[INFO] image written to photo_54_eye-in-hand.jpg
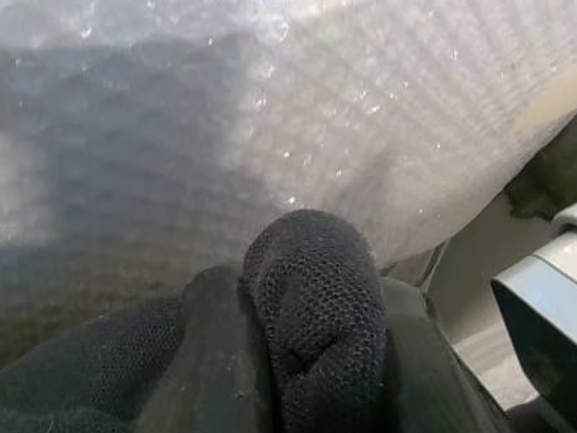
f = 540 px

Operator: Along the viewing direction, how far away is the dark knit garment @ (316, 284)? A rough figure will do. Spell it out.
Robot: Seven centimetres
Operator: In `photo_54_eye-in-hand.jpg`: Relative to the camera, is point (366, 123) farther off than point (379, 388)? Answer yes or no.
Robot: Yes
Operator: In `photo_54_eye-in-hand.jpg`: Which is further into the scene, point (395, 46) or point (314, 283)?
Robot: Point (395, 46)
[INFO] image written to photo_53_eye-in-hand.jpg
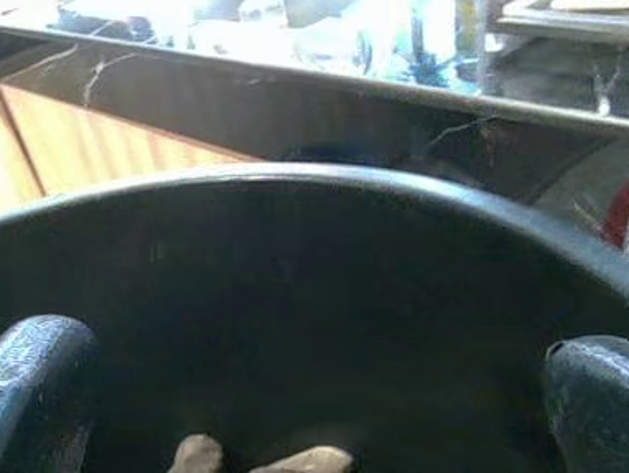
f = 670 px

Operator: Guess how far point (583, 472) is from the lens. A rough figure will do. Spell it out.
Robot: Nine centimetres
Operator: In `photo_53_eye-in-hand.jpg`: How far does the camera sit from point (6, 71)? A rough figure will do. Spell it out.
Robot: One hundred eleven centimetres
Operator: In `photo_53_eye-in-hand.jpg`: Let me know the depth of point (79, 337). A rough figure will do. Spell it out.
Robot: Nine centimetres
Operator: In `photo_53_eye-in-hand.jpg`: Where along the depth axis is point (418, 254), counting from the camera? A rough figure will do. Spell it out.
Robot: Twenty centimetres
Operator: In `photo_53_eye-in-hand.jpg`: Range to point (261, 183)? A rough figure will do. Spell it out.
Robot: Twenty centimetres
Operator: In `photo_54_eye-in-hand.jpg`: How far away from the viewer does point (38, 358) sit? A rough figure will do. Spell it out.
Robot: Eleven centimetres
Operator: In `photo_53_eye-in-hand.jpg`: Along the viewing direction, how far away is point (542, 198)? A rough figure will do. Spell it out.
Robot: Forty-six centimetres
